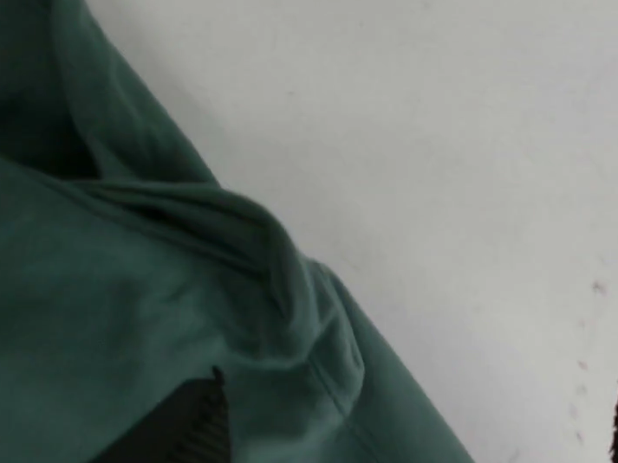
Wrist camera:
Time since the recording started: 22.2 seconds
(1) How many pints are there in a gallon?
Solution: There are 8 pints in a gallon.
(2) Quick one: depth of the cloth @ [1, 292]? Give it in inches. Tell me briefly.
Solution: The distance from the camera to the cloth @ [1, 292] is 7.5 inches.
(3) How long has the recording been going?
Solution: The recording has been going for 22.2 seconds.
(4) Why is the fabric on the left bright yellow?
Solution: The fabric isn't bright yellow; it's a dark green.
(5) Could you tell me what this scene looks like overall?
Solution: Dark green fabric with a few folds covers the left and lower part of the view, lying against a plain pale grey surface. A few small dark specks dot the pale area on the right, and blurry dark shapes show at the bottom and at the right edge.
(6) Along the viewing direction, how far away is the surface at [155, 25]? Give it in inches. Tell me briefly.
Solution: The camera is separated from the surface at [155, 25] by 8.3 inches.
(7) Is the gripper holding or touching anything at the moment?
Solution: I can't tell for sure, because only blurry dark shapes show near the edges and no clear grip on the fabric is visible.
